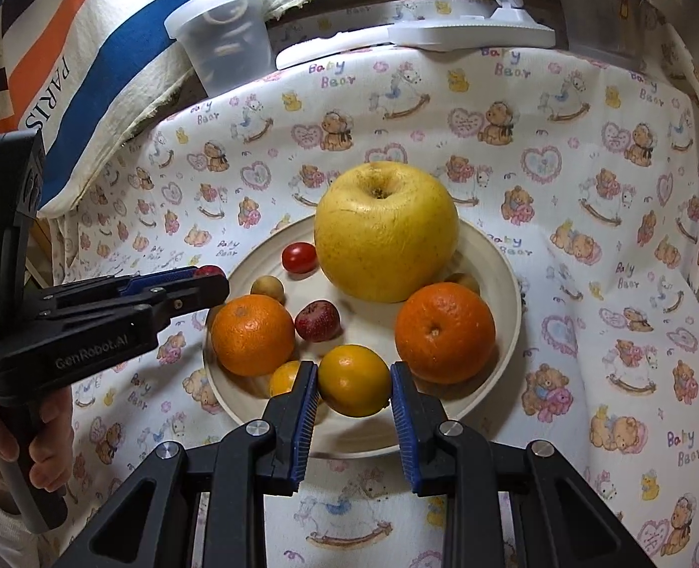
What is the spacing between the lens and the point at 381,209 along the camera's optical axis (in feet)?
0.49

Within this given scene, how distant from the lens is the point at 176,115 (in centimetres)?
25.1

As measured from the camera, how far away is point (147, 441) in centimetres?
15.9

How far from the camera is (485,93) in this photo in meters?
0.18

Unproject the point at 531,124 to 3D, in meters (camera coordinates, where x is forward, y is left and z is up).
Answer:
(0.182, -0.140, 0.124)

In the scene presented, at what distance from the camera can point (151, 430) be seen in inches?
6.51

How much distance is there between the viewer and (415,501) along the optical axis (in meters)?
0.11

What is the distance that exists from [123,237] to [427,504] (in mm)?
520

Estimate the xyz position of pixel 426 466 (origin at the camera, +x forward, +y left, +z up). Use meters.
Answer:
(0.063, -0.019, -0.044)

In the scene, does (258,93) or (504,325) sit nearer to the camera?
(504,325)

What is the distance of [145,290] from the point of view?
0.14m

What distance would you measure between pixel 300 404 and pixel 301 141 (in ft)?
0.76

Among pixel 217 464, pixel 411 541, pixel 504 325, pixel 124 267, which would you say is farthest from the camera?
pixel 124 267

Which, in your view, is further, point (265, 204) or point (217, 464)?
point (265, 204)

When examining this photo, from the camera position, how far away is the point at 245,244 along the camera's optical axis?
11.70 inches

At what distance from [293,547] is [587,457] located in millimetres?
155

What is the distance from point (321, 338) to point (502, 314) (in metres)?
0.10

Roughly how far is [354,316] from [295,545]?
0.14m

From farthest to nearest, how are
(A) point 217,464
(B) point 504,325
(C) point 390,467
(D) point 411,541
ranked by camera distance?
1. (B) point 504,325
2. (C) point 390,467
3. (D) point 411,541
4. (A) point 217,464

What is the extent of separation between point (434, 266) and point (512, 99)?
0.15m

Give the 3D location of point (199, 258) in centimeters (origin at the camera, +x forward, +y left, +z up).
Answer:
(30.3, 16.2, 2.8)

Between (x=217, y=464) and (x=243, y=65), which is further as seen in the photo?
(x=243, y=65)

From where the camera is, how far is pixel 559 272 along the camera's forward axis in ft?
0.63
